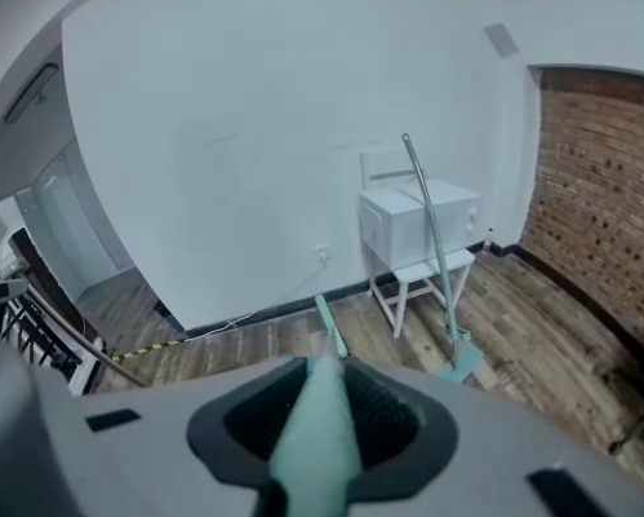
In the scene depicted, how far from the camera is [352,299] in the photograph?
1.251 m

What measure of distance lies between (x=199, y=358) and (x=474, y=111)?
7.367 ft

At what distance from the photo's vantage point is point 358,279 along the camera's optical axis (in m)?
1.226

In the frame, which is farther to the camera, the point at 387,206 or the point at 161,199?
the point at 161,199

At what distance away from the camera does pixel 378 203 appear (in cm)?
71.3

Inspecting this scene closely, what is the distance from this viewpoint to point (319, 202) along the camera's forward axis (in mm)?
924

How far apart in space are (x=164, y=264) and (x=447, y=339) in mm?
1560

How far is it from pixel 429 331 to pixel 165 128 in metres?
1.590

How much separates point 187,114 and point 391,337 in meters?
1.419

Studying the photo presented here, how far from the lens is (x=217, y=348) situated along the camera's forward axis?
3.593 ft

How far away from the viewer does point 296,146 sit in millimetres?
776

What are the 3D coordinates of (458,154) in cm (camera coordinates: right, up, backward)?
(79.8, 61.2, -92.0)

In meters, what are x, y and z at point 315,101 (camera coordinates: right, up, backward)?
(-0.031, 0.659, -0.691)

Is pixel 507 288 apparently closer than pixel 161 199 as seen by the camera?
No

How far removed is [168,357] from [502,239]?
261.4 cm

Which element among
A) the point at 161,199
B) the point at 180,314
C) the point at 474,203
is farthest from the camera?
the point at 180,314

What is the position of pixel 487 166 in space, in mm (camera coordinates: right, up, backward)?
(1099, 620, -990)

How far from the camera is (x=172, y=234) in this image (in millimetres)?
837

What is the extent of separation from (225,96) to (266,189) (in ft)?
1.428

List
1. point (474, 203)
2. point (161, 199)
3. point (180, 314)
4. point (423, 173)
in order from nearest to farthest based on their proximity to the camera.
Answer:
point (474, 203)
point (161, 199)
point (423, 173)
point (180, 314)

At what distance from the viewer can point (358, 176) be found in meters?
0.894

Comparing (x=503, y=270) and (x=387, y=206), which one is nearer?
(x=387, y=206)

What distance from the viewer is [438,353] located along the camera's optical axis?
0.825 m
